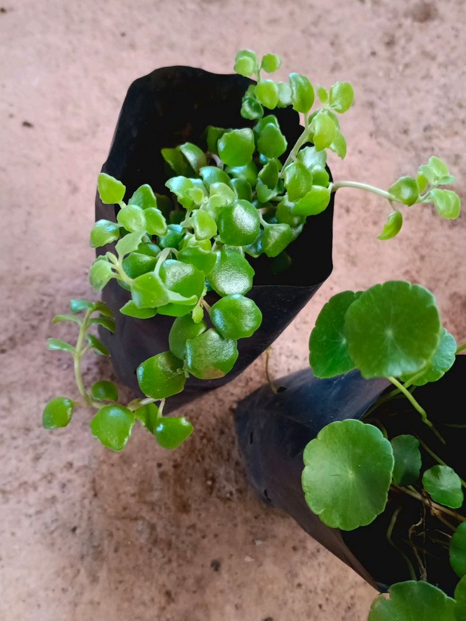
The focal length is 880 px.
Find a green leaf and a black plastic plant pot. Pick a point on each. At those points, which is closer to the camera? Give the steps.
Green leaf: at (348, 474), depth ≈ 32.5 cm
Black plastic plant pot: at (143, 163), depth ≈ 39.8 cm
Depths: 32.5 < 39.8
Closer to the camera: green leaf
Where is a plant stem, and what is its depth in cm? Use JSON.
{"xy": [361, 187], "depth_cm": 34.2}
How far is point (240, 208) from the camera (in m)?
0.322
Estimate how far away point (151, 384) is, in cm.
32.4
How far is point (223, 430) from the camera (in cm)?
49.8
